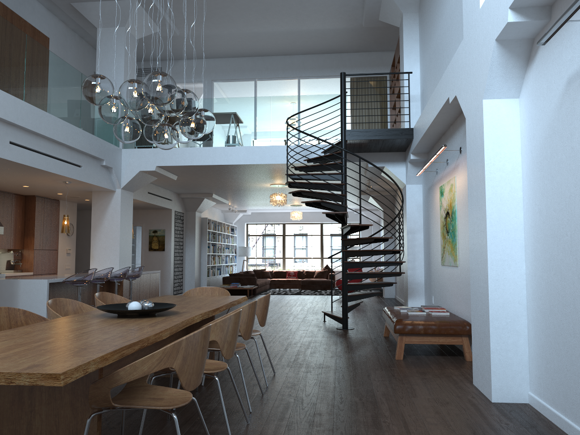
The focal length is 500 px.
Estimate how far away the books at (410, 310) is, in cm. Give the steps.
Edge pixels: (400, 310), (418, 310)
Actual size ~ 25.5 cm
Size in pixels = 418 - 400 = 18 px
Distance from the camera = focal length * actual size / size in pixels = 500 * 25.5 / 18 = 708.3 cm
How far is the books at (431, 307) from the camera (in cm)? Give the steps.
Edge pixels: (421, 307), (444, 308)
Actual size ~ 33.0 cm
Size in pixels = sqrt((444 - 421)**2 + (308 - 307)**2) = 23 px
Distance from the camera = focal length * actual size / size in pixels = 500 * 33.0 / 23 = 717.4 cm
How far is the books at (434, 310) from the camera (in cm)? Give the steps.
Edge pixels: (422, 309), (446, 310)
Actual size ~ 33.1 cm
Size in pixels = sqrt((446 - 422)**2 + (310 - 309)**2) = 24 px
Distance from the camera = focal length * actual size / size in pixels = 500 * 33.1 / 24 = 689.6 cm
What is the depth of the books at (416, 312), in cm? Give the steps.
Edge pixels: (407, 312), (426, 312)
Actual size ~ 24.9 cm
Size in pixels = 426 - 407 = 19 px
Distance from the camera = focal length * actual size / size in pixels = 500 * 24.9 / 19 = 655.3 cm
